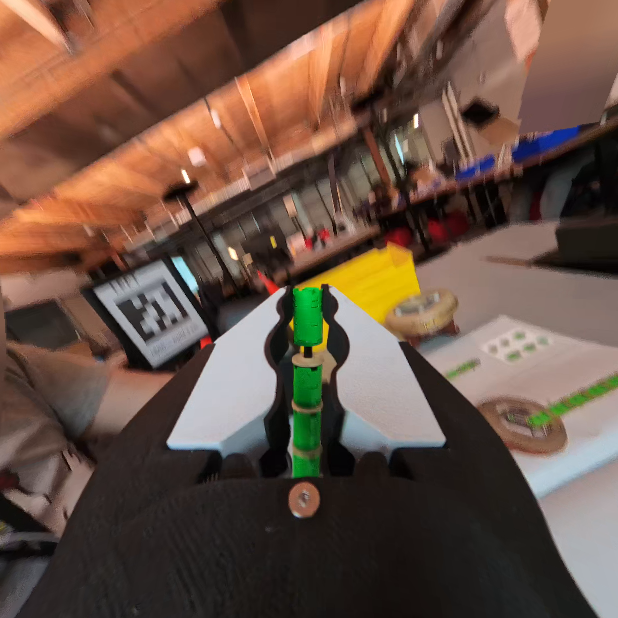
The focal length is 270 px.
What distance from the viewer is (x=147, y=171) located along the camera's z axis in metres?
4.797

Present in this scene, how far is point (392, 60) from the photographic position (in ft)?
16.491

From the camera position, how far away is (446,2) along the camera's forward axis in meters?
3.367

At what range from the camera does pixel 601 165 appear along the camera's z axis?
1691 millimetres

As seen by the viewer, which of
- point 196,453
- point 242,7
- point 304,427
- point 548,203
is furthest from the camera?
point 242,7

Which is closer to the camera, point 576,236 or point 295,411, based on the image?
point 295,411

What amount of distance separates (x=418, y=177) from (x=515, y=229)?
325.9 centimetres

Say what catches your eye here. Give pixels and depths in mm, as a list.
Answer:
- open booklet (508, 391): 245 mm

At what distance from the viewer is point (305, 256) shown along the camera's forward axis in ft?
6.763

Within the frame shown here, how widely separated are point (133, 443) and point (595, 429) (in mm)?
264

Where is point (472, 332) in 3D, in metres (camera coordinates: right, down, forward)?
(0.216, 0.032, 0.356)

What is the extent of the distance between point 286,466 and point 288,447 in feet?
0.097

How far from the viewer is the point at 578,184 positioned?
2135mm

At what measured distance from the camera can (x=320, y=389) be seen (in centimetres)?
14.1

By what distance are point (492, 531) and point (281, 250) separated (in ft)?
15.869

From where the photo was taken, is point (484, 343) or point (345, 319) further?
point (484, 343)

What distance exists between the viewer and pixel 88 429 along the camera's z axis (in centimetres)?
36.1

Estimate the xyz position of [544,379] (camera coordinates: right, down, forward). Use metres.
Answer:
(0.209, 0.063, 0.237)
